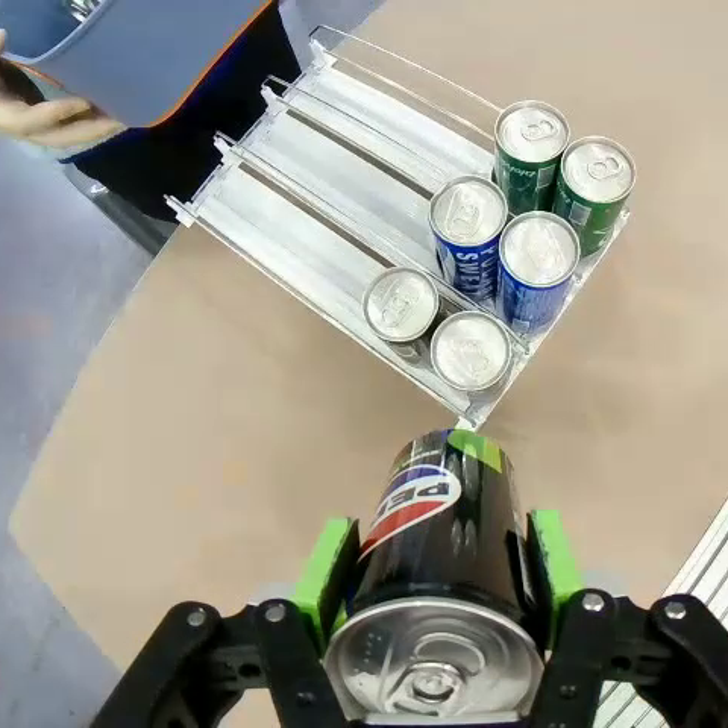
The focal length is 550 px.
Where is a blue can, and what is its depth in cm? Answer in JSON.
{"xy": [469, 211], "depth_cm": 34.5}
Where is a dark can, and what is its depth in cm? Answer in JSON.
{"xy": [433, 643], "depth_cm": 10.1}
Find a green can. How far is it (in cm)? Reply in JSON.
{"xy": [598, 170], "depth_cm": 34.2}
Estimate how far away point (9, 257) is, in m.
1.581
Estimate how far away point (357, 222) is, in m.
0.496
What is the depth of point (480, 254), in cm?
35.2
